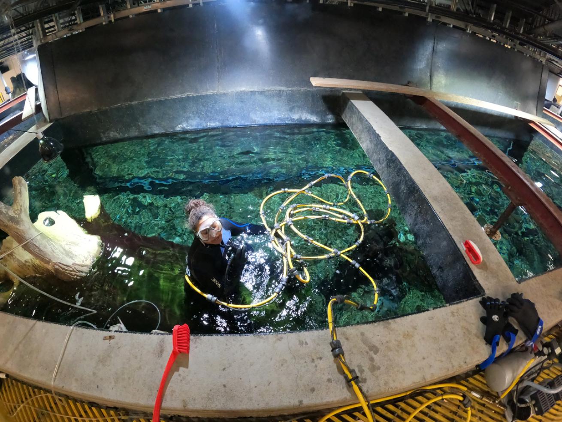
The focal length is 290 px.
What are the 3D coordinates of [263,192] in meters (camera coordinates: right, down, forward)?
(-0.29, -0.31, 4.80)

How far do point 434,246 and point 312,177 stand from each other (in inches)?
104

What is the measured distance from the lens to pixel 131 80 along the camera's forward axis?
5.80 m

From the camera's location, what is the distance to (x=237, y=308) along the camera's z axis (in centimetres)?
281

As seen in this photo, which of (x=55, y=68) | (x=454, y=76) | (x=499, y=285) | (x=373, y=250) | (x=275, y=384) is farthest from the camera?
(x=454, y=76)

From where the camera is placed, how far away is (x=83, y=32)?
5336 millimetres

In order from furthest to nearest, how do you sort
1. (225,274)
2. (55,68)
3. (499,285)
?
1. (55,68)
2. (225,274)
3. (499,285)

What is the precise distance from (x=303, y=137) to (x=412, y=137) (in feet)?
8.00

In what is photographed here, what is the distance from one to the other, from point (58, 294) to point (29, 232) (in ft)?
2.53

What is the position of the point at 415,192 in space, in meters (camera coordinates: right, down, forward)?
(1.53, -0.21, 3.26)

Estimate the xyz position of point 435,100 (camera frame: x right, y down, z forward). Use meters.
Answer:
(2.85, -2.04, 5.32)

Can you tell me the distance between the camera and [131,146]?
596cm

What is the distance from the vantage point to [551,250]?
159 inches

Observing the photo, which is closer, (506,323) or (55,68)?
(506,323)

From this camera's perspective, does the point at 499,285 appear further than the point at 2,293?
No

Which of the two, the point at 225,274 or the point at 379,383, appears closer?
the point at 379,383

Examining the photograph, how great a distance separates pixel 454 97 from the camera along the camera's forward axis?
5.64m

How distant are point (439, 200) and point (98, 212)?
14.8ft

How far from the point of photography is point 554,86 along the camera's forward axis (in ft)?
31.1

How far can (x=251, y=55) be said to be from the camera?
613 centimetres

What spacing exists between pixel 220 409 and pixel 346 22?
7.02 m

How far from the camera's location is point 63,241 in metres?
3.40

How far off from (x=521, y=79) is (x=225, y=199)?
739cm
